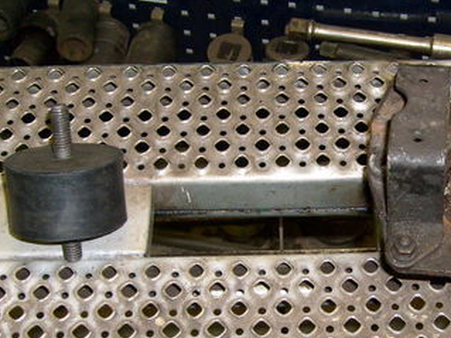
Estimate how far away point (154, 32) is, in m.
1.247
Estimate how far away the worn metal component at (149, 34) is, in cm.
127.9
